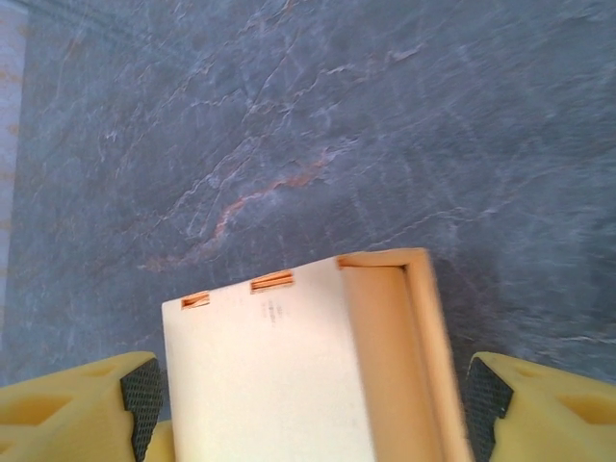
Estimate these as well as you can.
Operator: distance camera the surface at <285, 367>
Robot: 11.8 centimetres
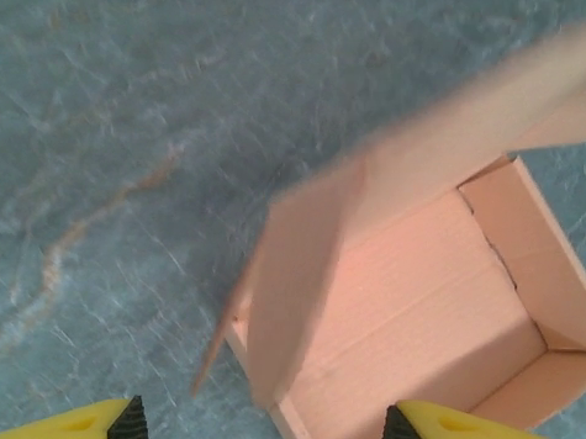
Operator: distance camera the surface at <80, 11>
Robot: 23.0 centimetres
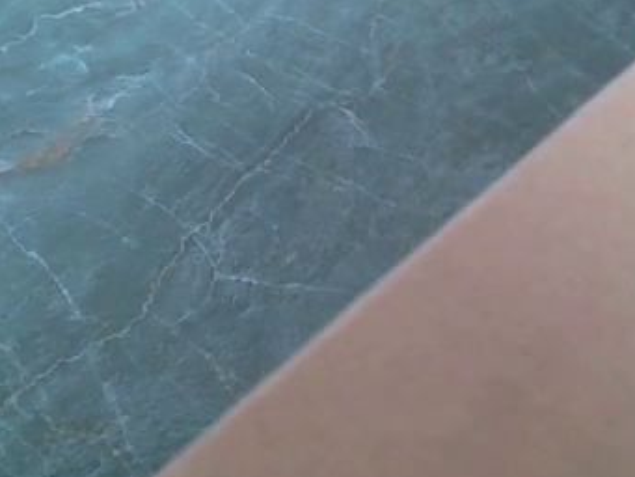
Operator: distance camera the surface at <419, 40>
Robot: 19.9 centimetres
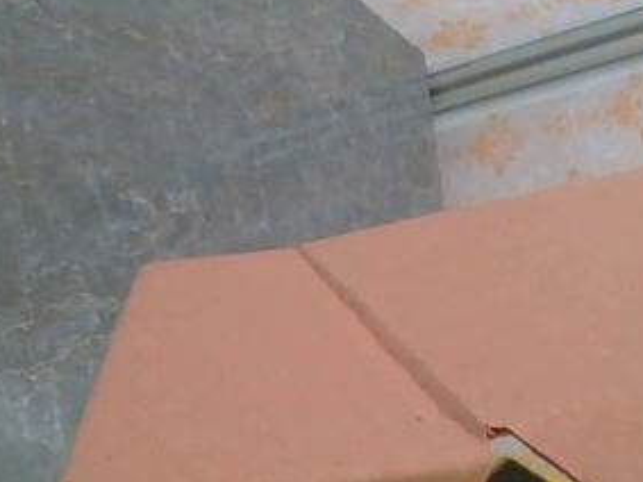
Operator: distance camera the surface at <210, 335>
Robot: 11.9 centimetres
